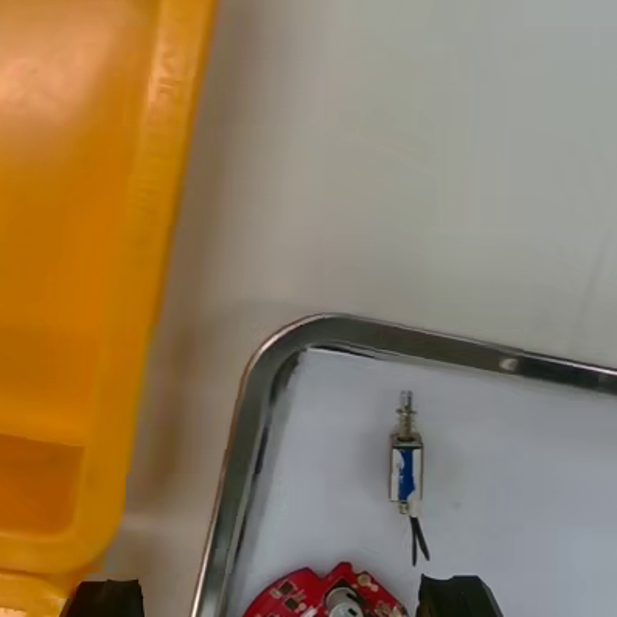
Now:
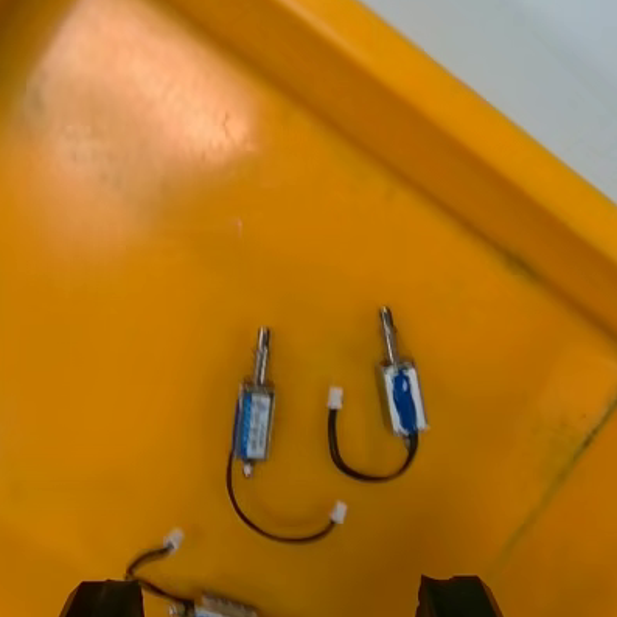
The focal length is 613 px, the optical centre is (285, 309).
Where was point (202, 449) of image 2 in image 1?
out of view
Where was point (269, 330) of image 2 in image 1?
out of view
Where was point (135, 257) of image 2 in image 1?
out of view
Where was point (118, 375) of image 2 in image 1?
out of view
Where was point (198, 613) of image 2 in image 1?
out of view
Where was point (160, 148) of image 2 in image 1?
out of view
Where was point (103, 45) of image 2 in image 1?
out of view
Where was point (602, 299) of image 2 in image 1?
out of view
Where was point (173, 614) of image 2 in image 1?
out of view
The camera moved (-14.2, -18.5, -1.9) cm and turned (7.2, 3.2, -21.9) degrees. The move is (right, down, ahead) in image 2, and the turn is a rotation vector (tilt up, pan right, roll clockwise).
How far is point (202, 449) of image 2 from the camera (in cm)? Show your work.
Match in image 1: out of view, so can't triangulate
Depth by eye ~ 25.9 cm
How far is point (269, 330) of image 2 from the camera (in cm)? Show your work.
Match in image 1: out of view, so can't triangulate
Depth by eye ~ 25.3 cm
